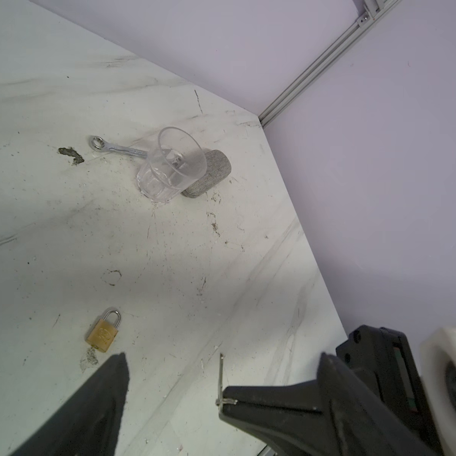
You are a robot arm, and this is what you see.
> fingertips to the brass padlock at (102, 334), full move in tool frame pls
Left 13.3 cm, down 13.9 cm, forward 14.1 cm
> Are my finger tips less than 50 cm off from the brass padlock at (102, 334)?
Yes
